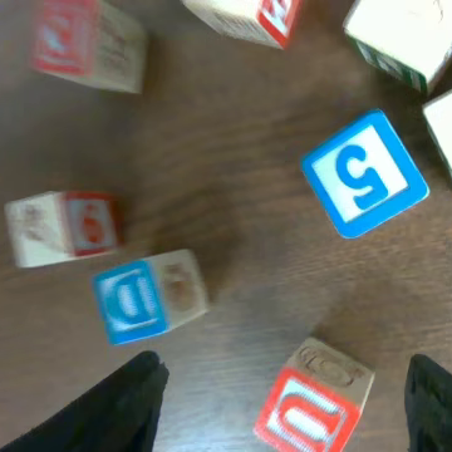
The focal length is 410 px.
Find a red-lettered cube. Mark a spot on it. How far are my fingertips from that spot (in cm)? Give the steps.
Where the fingertips would meet: pixel (280, 374), depth: about 9.5 cm
Red-lettered cube: pixel (63, 221), depth: about 17.1 cm
Forward = object depth - fingertip depth = 17.1 - 9.5 = 7.6 cm
Right of the fingertips: about -9.2 cm
Down from the fingertips: about -3.6 cm
Distance = sqrt(forward^2 + right^2 + down^2) = sqrt(7.6^2 + (-9.2)^2 + (-3.6)^2) = 12.5 cm
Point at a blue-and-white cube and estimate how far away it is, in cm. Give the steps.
Position in the image: (362, 173)
Edges: (320, 201), (406, 150)
Apparent span = sqrt((406 - 320)^2 + (201 - 150)^2) = 100 px
Physical span: about 3.0 cm
Distance from the camera = focal length * physical span / apparent span = 410 * 3.0 / 100 = 12.3 cm
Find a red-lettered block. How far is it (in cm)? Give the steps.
Position in the image: (312, 412)
Edges: (274, 383), (355, 424)
Apparent span = sqrt((355 - 274)^2 + (424 - 383)^2) = 91 px
Physical span: about 2.9 cm
Distance from the camera = focal length * physical span / apparent span = 410 * 2.9 / 91 = 13.1 cm
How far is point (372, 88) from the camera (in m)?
0.15
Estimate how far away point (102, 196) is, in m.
0.19
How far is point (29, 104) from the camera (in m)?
0.21
